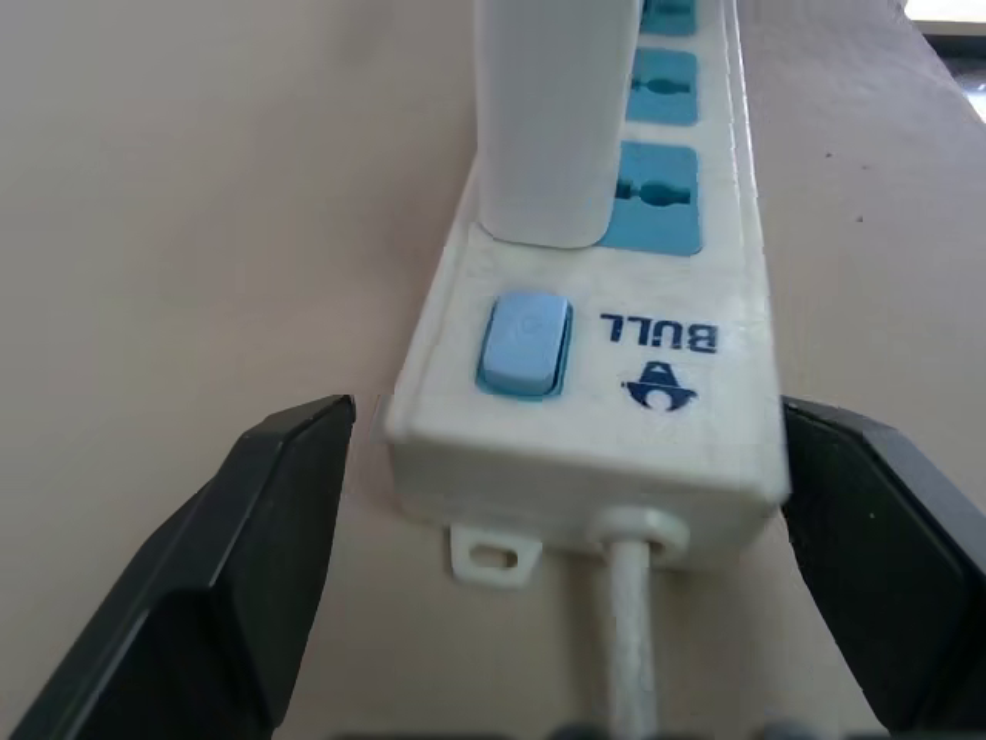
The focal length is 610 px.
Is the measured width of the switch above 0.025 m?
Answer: nope
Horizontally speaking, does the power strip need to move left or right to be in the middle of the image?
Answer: left
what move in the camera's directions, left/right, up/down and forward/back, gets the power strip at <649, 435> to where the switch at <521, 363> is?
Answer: left 0.017 m, then up 0.010 m, then forward 0.004 m
